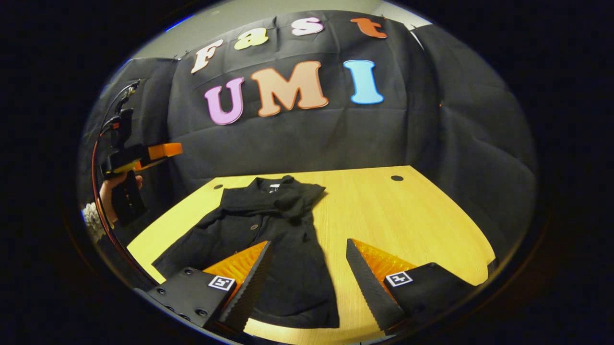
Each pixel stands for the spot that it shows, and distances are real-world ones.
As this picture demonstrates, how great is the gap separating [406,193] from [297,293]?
0.472 meters

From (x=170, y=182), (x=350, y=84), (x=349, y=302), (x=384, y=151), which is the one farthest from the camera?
(x=170, y=182)

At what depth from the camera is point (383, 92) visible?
0.577m

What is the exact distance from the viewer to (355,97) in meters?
0.618

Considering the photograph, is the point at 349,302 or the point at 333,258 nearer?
the point at 349,302

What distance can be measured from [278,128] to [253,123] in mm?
143

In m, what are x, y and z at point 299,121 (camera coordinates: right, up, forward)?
(-0.018, 0.365, 0.716)

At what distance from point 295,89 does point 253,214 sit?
673 mm

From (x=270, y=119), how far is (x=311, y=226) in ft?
2.097

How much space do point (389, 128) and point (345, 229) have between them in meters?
0.637

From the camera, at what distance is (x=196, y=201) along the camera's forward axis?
57.5cm

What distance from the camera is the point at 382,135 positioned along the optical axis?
2.237 ft

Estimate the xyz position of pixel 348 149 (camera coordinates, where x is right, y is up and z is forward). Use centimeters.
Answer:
(22.2, 21.4, 74.5)

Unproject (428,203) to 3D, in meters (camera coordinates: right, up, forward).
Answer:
(0.382, -0.057, 0.371)

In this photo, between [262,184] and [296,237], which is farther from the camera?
[262,184]

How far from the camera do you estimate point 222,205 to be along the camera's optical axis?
1.483 ft

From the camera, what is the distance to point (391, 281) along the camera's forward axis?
6.3cm

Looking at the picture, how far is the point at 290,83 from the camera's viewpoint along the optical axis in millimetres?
621

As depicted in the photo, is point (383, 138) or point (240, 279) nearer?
point (240, 279)

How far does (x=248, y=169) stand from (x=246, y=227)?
22.24 inches

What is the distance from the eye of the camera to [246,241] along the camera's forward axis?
33.5 centimetres

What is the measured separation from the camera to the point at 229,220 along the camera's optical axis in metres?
0.418

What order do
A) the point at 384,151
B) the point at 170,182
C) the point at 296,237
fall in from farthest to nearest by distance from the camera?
the point at 170,182, the point at 384,151, the point at 296,237
